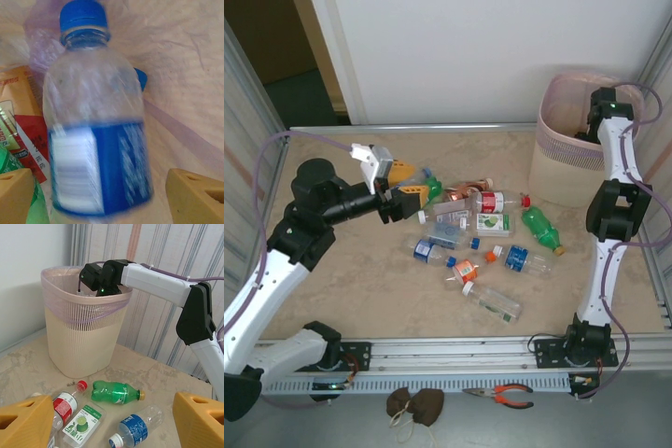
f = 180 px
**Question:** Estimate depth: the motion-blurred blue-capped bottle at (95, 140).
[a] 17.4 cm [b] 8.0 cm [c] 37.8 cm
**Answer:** b

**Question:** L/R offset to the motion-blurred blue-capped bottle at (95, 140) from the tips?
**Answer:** 0.2 cm left

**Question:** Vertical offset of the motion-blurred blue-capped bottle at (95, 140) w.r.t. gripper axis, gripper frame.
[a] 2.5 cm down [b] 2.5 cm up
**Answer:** b

